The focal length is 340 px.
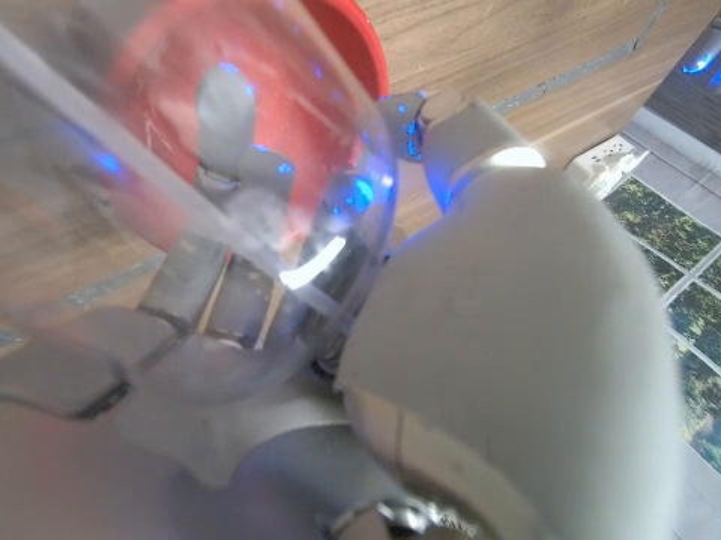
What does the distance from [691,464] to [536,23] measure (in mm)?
536

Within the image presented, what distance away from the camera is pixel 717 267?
0.622 meters

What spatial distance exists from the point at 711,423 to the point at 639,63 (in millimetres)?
480

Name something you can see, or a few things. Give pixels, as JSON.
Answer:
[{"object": "clear bottle", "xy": [202, 195]}, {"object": "red dish", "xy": [347, 57]}]

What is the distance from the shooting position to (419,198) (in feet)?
1.436

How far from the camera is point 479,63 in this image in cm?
32.0

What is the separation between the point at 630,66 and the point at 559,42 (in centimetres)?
23.1

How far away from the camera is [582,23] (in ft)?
1.206

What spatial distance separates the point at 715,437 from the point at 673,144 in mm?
523

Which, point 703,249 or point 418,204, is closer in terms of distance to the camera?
point 418,204

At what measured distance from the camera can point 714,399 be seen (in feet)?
1.643

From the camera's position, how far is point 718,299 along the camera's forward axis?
0.588 metres

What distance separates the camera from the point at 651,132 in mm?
733

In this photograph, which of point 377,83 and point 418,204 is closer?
point 377,83

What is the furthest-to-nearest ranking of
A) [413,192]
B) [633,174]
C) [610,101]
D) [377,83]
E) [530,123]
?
[633,174]
[610,101]
[530,123]
[413,192]
[377,83]

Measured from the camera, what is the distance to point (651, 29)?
1.528 feet

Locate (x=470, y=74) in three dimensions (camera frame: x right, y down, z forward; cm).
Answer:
(10.1, -16.7, 32.3)

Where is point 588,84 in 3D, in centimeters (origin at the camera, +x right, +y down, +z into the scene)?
(30.4, -22.9, 47.8)
